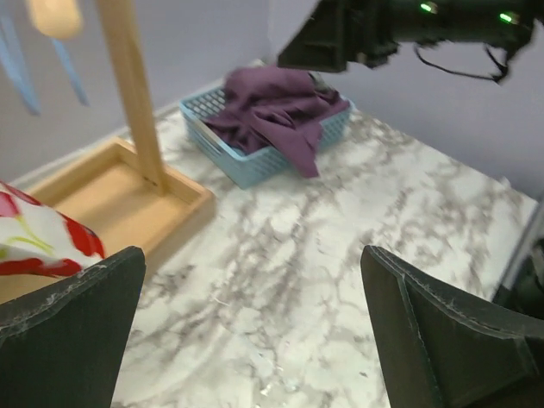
- Quick one: depth of point [74, 142]? Round it.
- 0.72 m.
- Which one is closer to the lens, point [404, 66] or point [318, 346], in this image?
- Point [318, 346].
- Compute the depth of point [385, 101] in camera coordinates. Round it.
- 0.89 m.
- Need depth of point [31, 151] from the camera. Round it.
- 0.66 m.
- How long would a straight line from point [437, 89] to point [404, 66] be? Round it.
- 0.09 m.
